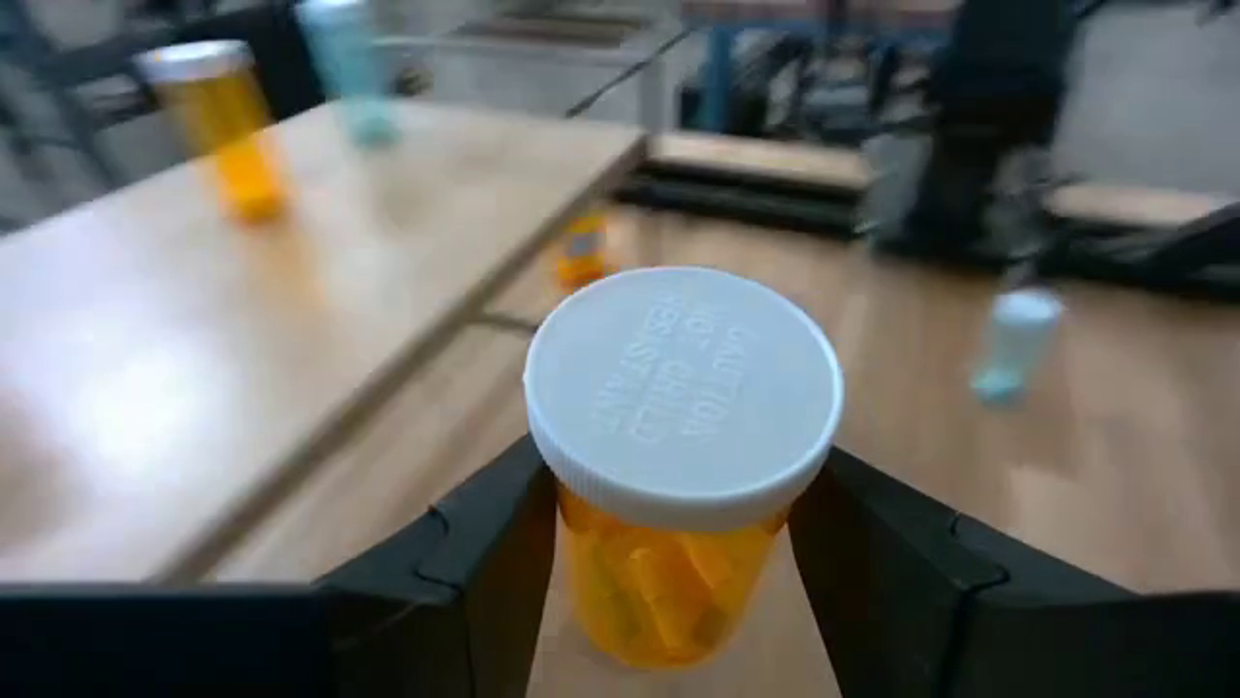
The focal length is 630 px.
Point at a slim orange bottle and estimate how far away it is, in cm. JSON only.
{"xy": [200, 76], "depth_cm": 21.4}
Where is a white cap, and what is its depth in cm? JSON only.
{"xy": [686, 377], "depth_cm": 8.7}
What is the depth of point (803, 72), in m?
2.474
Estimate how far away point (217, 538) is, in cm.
13.6
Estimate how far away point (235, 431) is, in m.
0.157
